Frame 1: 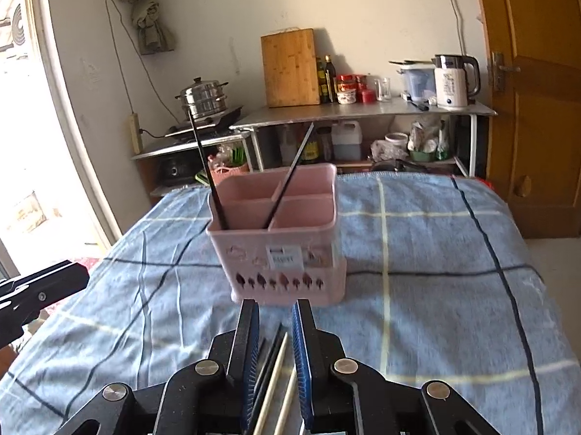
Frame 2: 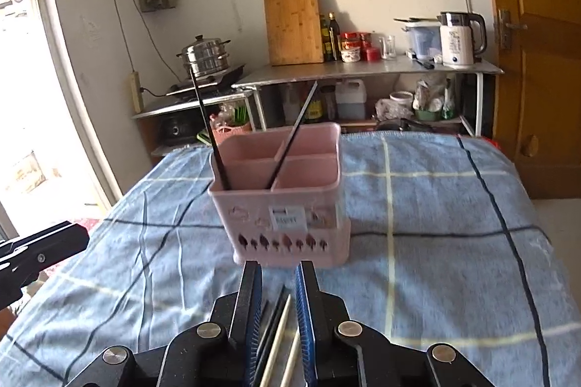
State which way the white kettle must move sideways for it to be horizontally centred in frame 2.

left

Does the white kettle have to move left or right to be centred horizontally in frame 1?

left

